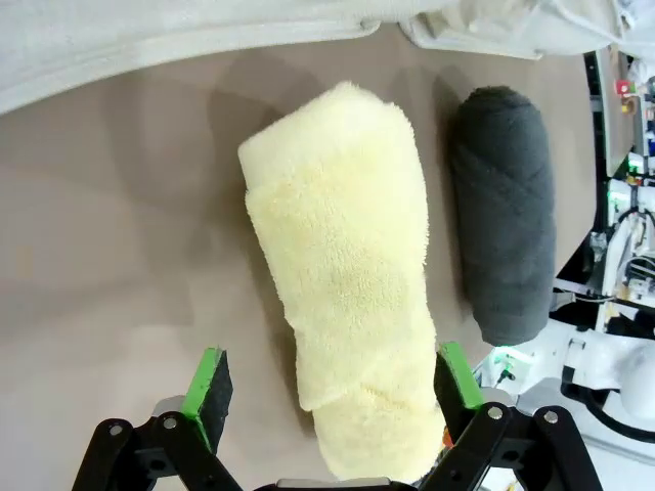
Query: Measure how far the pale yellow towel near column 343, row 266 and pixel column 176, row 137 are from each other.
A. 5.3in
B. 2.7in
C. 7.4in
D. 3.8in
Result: D. 3.8in
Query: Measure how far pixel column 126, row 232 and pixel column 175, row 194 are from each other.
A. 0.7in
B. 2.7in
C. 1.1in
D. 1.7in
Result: C. 1.1in
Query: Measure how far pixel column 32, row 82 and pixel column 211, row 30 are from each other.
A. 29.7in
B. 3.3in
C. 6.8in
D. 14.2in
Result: B. 3.3in
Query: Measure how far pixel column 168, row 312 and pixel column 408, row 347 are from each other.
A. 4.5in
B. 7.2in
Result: A. 4.5in
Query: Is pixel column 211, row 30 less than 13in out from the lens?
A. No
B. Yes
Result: B. Yes
